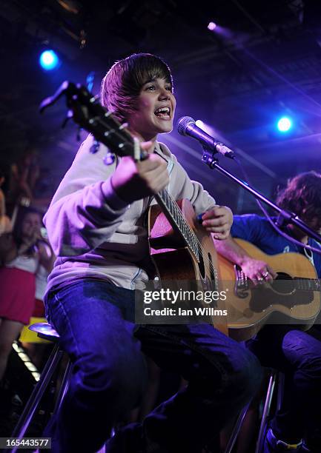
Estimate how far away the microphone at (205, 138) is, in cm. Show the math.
Edge pixels: (178, 119), (231, 158)
True size parallel to the image plane ~ 38.3 cm
Apparent size = sqrt((231 - 178)**2 + (158 - 119)**2) = 66 px
Focal length ~ 390 px
Depth = focal length * true size / apparent size = 390 * 38.3 / 66 = 226.3 cm
